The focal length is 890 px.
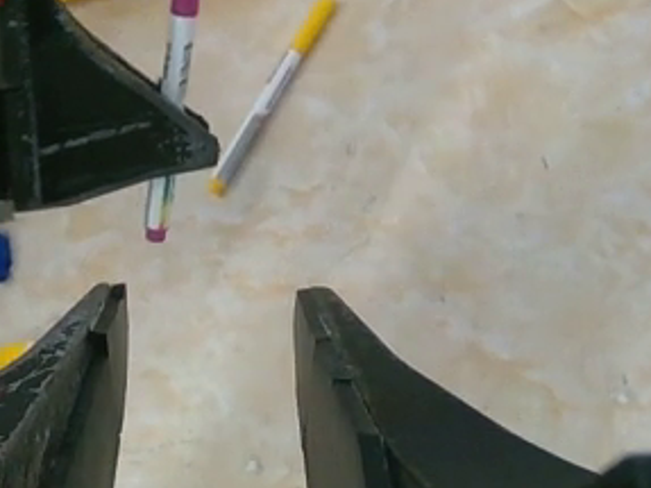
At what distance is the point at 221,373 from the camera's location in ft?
1.54

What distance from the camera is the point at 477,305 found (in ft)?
1.42

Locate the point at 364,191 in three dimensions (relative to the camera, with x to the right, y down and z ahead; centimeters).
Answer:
(2.0, -2.9, 48.2)

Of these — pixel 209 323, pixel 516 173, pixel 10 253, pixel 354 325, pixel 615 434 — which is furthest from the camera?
pixel 10 253

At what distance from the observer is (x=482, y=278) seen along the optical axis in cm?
43.7

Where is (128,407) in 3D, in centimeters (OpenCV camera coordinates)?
(-10.7, 8.8, 48.0)

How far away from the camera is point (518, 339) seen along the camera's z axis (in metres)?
0.42

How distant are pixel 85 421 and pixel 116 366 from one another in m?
0.03

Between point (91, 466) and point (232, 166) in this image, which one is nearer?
point (91, 466)

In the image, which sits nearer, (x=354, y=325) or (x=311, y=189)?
(x=354, y=325)

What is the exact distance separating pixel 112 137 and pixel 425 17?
0.25 meters

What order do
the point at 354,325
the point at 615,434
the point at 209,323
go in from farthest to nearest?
the point at 209,323 → the point at 615,434 → the point at 354,325

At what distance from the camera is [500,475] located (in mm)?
76

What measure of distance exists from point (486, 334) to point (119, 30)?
34.7cm

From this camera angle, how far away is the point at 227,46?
1.853 feet

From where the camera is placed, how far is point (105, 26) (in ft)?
2.03

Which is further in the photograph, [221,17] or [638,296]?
[221,17]

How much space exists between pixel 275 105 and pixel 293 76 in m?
0.02

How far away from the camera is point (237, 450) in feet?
1.47

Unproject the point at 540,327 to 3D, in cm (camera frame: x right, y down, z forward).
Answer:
(9.6, 3.7, 41.8)

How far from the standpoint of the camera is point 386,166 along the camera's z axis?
484 millimetres

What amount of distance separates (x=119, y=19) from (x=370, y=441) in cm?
58.1

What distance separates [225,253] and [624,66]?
0.23 metres
